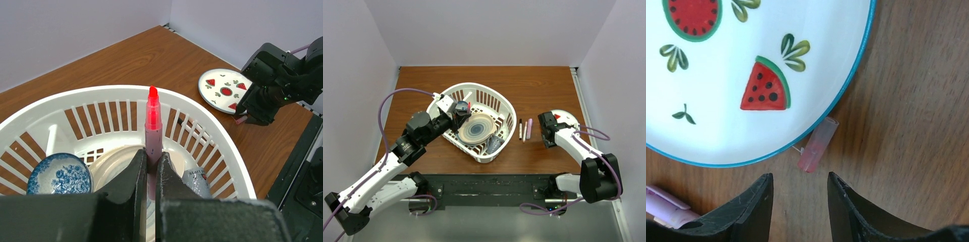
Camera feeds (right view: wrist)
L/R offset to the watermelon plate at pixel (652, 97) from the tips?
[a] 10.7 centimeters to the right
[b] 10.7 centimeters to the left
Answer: b
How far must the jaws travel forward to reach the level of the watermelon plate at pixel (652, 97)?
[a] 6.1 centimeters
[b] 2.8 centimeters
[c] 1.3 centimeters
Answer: a
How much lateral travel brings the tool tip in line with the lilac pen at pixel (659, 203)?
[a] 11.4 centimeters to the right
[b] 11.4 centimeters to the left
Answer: b
